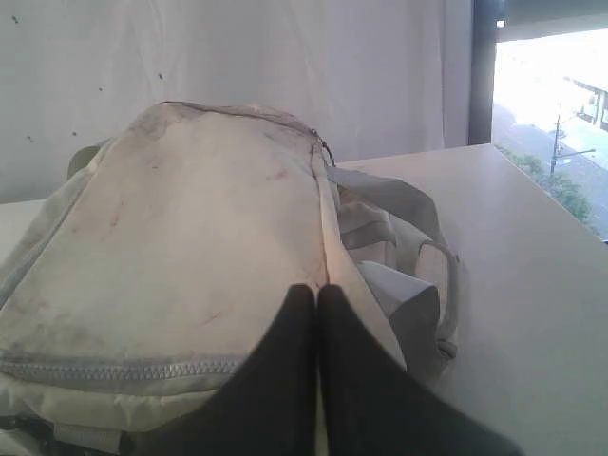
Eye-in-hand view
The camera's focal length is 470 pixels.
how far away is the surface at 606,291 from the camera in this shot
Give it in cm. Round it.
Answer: About 41 centimetres.
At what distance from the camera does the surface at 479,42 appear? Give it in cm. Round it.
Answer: 74 centimetres.
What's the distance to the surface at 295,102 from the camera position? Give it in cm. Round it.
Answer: The camera is 73 centimetres from the surface at 295,102.
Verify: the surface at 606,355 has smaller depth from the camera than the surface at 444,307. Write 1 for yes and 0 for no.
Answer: 1
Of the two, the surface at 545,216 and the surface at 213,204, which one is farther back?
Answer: The surface at 545,216, I'd say.
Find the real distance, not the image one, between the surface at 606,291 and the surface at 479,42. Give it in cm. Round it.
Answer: Looks like 47 centimetres.
